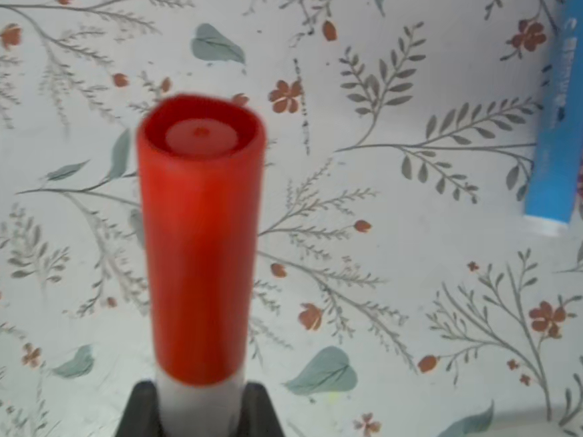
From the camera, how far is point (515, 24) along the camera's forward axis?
0.215 m

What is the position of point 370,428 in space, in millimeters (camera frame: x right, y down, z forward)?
(32, 87, 228)

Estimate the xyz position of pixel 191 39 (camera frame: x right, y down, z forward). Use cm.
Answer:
(-5.4, -9.0, 22.5)

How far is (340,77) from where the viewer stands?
22.1cm

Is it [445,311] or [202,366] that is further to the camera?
[445,311]

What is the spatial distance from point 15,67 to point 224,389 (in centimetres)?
24.7

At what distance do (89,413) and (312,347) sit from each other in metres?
0.125

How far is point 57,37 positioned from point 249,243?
237 millimetres

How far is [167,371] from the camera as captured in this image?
7.2cm

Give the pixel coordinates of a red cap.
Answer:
(200, 235)

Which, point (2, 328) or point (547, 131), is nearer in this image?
point (547, 131)

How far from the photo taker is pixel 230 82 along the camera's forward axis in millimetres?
225

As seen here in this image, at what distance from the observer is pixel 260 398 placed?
8.1 cm

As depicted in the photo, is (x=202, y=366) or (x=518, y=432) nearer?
(x=202, y=366)

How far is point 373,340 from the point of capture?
0.741 ft

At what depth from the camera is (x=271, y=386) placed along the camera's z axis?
0.231 metres

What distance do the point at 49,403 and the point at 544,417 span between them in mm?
236

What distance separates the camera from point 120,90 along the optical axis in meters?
0.229
